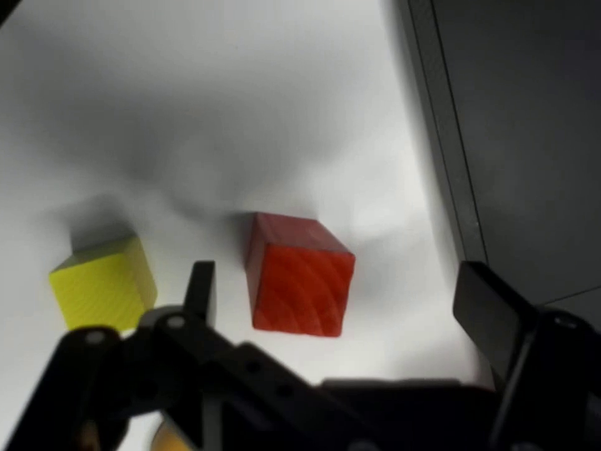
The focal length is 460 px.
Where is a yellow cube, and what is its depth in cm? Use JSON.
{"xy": [103, 284], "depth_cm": 16.9}
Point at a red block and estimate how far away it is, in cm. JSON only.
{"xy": [301, 262], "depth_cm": 14.2}
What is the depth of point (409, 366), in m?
0.215
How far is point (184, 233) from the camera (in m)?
0.195
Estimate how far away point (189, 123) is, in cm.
18.6
